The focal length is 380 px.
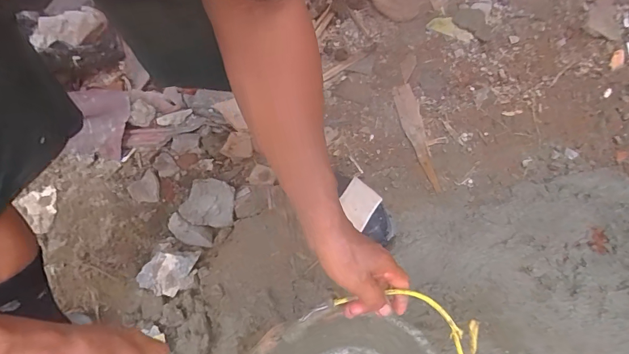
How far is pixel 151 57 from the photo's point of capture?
57.9 cm

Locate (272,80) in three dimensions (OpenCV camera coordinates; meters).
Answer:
(-0.034, -0.082, 0.329)

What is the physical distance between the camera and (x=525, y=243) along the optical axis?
69.1 centimetres

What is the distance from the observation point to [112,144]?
0.930 m

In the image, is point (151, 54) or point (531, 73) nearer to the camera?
point (151, 54)

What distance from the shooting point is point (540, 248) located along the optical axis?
0.680 meters

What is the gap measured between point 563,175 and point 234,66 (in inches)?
29.12

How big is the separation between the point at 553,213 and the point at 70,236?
979mm

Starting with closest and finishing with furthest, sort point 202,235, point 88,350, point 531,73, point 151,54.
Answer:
point 88,350, point 151,54, point 202,235, point 531,73

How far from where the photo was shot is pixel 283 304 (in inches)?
27.12

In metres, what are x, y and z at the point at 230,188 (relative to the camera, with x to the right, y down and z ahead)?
(-0.172, 0.025, 0.815)

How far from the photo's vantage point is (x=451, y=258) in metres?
0.693

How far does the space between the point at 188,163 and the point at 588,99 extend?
3.103ft

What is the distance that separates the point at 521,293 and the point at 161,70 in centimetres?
69.9

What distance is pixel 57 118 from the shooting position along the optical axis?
0.596 meters

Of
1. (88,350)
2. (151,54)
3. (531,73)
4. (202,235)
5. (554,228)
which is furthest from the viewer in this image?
(531,73)

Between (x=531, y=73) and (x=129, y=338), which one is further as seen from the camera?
(x=531, y=73)

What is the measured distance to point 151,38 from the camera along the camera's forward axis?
0.538 m

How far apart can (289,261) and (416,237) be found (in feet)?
0.828

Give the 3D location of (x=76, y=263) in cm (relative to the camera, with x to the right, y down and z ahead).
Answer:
(-47.3, 17.5, 81.7)

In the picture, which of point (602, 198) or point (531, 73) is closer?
point (602, 198)

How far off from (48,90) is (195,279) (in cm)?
40.8

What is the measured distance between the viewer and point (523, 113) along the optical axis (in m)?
0.846
